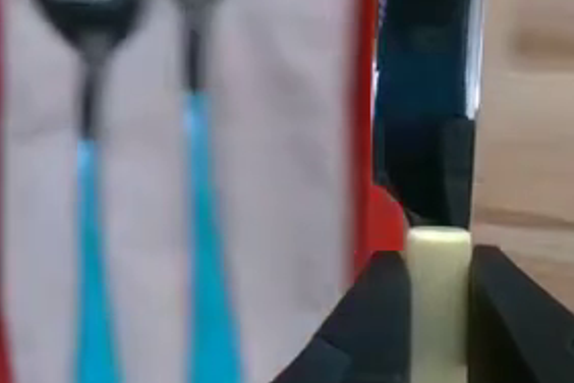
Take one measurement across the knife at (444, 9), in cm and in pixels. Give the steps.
Physical span ≈ 1.6 cm
Endpoints: (382, 7), (481, 11)
Span in pixels = √((481 − 382)² + (11 − 7)²) = 99 px
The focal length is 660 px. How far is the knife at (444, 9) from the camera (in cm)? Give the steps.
Depth = focal length × physical span ÷ span in pixels = 660 × 1.6 ÷ 99 = 10.7 cm
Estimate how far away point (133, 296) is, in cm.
22.3
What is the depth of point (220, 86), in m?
0.210
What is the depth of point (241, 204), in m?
0.212
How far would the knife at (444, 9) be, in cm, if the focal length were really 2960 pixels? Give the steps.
Depth = focal length × physical span ÷ span in pixels = 2960 × 1.6 ÷ 99 = 47.8 cm
